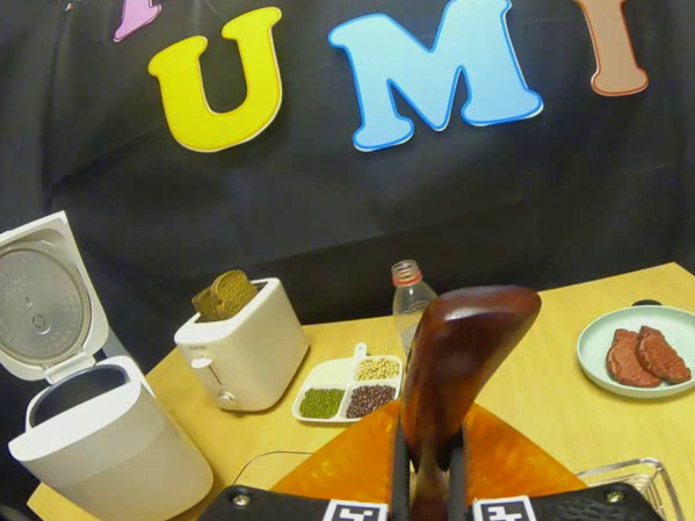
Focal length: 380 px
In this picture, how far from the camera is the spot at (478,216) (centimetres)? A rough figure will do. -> 64 centimetres
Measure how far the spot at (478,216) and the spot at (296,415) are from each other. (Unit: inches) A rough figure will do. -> 19 inches
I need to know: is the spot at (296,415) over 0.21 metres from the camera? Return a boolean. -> true
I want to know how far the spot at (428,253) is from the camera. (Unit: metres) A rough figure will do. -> 0.69 metres
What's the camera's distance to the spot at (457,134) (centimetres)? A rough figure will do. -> 60 centimetres
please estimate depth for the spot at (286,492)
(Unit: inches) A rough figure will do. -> 3 inches
